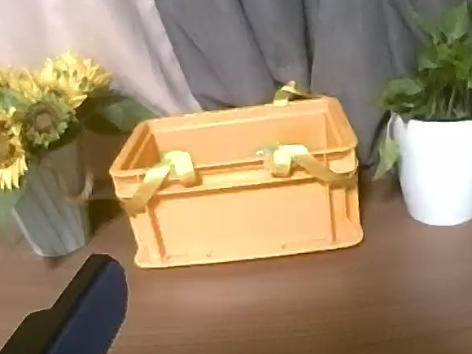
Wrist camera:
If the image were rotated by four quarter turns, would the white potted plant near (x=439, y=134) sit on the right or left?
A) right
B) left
A)

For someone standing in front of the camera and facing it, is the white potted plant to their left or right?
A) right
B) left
B)

